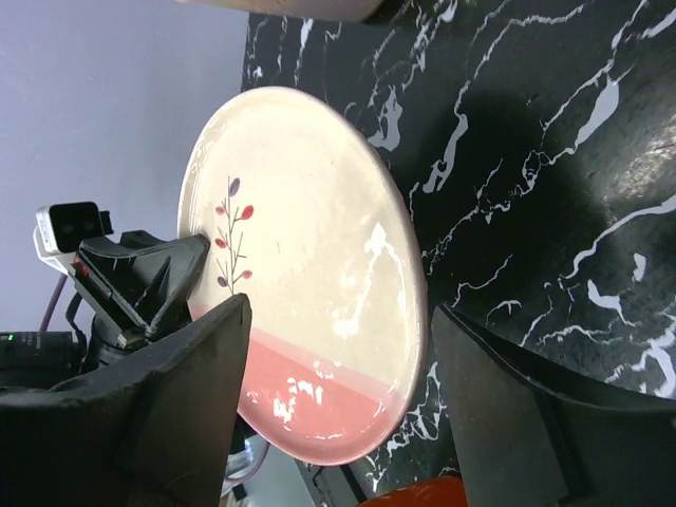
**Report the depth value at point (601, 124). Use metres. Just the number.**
0.165

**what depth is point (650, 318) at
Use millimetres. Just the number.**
164

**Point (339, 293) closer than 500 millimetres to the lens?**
Yes.

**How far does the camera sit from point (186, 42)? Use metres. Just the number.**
0.445

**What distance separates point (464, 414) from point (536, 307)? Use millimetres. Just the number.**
118

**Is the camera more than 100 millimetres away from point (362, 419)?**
Yes.

